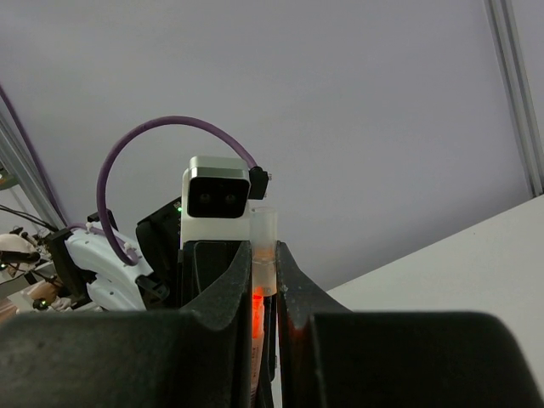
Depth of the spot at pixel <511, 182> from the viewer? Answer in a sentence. The camera is 77.6 cm from the spot at pixel <511, 182>.
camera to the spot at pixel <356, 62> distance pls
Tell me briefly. Looks like 68.6 cm.
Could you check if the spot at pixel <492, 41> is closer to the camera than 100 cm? yep
